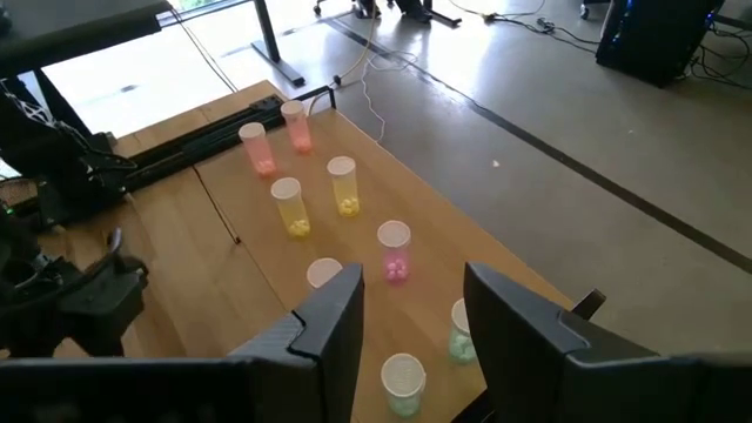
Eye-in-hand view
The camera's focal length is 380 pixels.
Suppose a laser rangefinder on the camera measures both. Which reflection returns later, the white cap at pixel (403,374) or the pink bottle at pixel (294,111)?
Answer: the pink bottle
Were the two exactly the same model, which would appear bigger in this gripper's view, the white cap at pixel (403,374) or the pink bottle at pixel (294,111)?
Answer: the white cap
